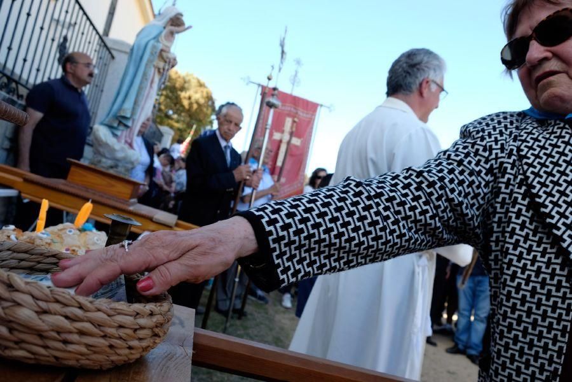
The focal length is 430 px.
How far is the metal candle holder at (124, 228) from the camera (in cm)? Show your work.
Edges: (110, 224), (140, 224)
Actual size ~ 7.4 cm
Size in the image = 140 - 110 = 30 px
Distance from the camera = focal length * actual size / size in the image = 430 * 7.4 / 30 = 106.1 cm
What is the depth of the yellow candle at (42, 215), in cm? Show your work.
Edges: (45, 199), (39, 232)
Actual size ~ 13.5 cm
Size in the image = sqrt((45 - 39)**2 + (232 - 199)**2) = 34 px
Distance from the camera = focal length * actual size / size in the image = 430 * 13.5 / 34 = 170.7 cm
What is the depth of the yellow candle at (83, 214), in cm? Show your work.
Edges: (91, 200), (75, 227)
Actual size ~ 14.1 cm
Size in the image = sqrt((91 - 75)**2 + (227 - 200)**2) = 31 px
Distance from the camera = focal length * actual size / size in the image = 430 * 14.1 / 31 = 195.6 cm
